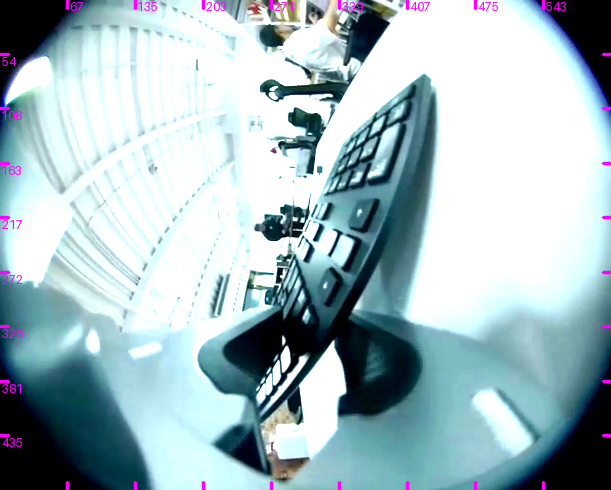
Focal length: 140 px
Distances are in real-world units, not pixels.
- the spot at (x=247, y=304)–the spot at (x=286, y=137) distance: 5.24 metres
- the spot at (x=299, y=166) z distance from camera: 3.69 metres
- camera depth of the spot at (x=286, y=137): 3.30 metres
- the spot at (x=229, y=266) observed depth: 4.72 metres
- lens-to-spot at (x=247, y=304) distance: 4.44 metres
